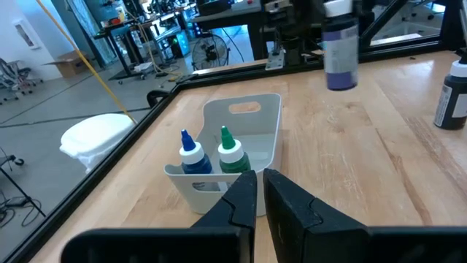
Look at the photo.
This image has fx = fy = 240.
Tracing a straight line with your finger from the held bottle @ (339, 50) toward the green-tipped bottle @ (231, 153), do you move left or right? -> left
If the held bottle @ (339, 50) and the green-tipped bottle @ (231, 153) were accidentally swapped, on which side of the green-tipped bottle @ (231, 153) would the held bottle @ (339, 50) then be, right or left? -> left
